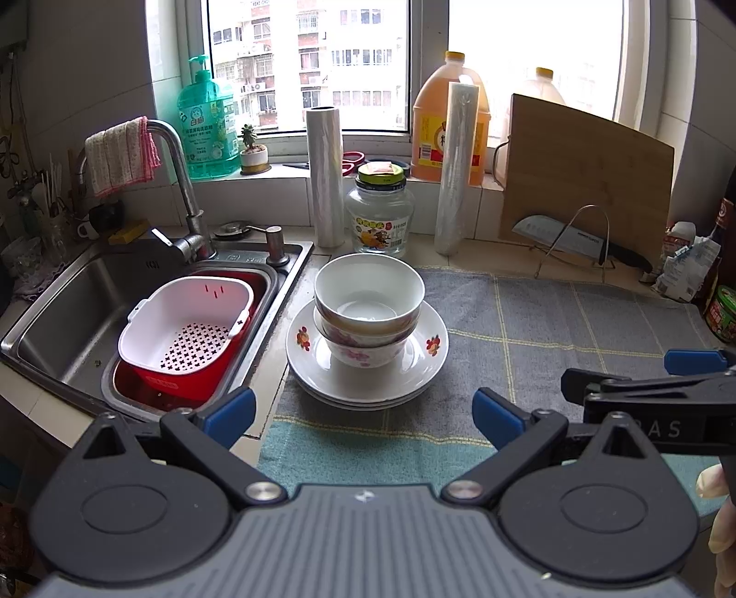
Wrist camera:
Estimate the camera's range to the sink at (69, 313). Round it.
59 centimeters

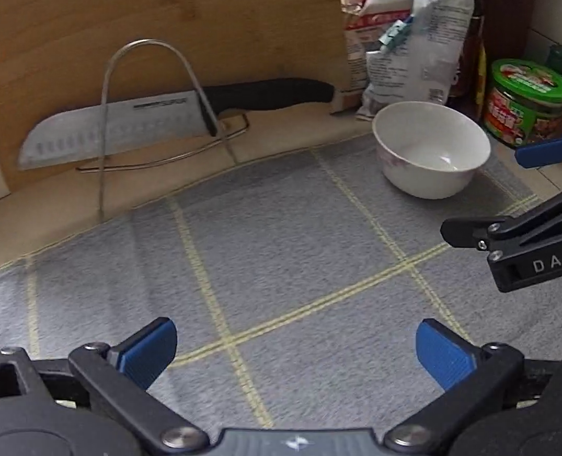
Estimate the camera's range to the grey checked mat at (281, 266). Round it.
30 centimeters

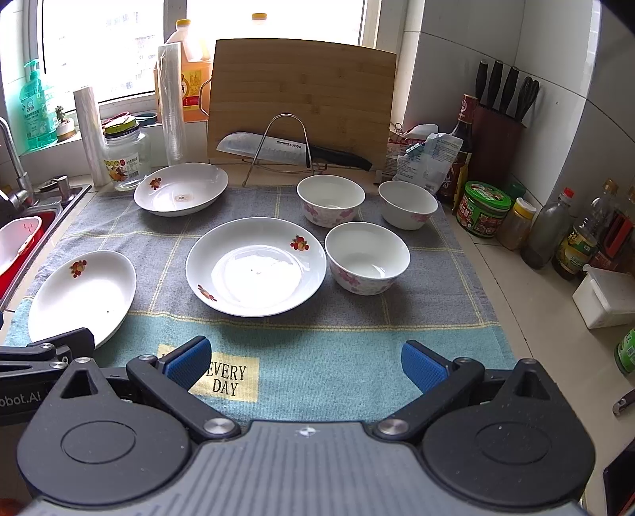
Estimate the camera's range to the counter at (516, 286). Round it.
43 centimeters

